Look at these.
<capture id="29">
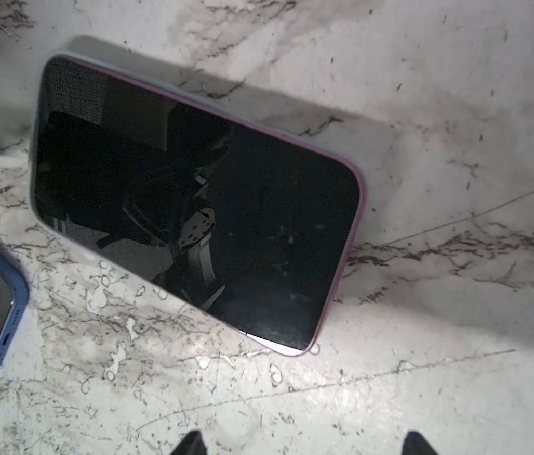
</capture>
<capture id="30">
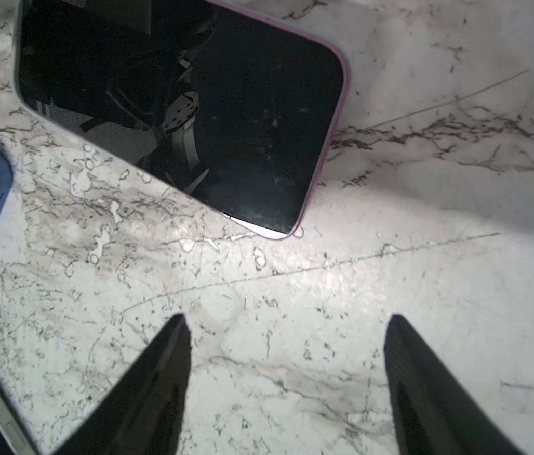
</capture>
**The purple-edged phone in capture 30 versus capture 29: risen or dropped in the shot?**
Risen.

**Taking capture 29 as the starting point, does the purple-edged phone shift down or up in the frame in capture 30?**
Up.

